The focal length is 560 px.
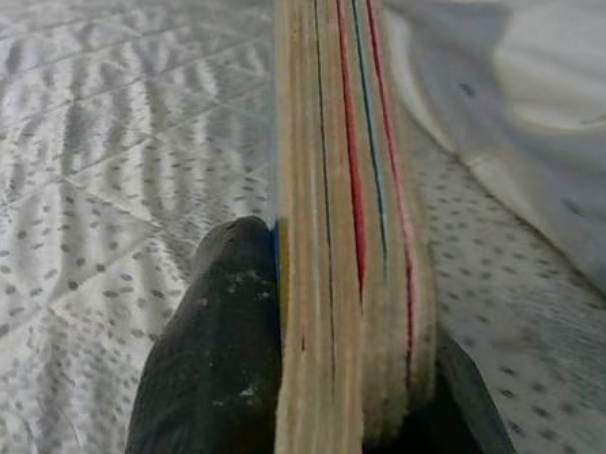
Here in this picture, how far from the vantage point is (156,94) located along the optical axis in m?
0.537

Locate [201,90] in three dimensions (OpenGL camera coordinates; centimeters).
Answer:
(-10.5, 14.1, -56.0)

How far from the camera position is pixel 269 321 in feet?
0.209

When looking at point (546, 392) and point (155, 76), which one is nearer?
point (546, 392)

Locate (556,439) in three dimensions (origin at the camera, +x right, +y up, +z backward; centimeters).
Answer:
(12.7, -10.7, -29.3)

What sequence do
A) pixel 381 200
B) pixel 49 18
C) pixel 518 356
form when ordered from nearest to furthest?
pixel 381 200
pixel 518 356
pixel 49 18

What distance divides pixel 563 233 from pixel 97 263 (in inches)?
12.16

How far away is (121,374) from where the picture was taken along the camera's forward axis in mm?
283

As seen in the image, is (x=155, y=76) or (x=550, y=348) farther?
(x=155, y=76)

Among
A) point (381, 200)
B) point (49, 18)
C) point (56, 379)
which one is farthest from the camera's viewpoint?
point (49, 18)

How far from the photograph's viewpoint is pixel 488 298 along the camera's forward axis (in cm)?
37.3

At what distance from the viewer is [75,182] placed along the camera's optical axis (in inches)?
15.89

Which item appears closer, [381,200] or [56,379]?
[381,200]

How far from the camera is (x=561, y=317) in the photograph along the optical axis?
14.46 inches

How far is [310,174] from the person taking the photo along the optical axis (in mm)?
67

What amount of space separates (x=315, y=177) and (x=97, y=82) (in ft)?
1.768

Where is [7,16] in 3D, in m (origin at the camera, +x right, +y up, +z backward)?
(-0.370, 0.263, -0.656)

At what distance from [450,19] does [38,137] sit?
0.375 meters

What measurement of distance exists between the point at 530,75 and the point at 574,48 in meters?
0.032

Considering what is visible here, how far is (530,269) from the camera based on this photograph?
404mm

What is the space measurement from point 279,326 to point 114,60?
1.963 feet

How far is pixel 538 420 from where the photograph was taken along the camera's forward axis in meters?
0.300

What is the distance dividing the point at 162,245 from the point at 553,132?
0.905 ft
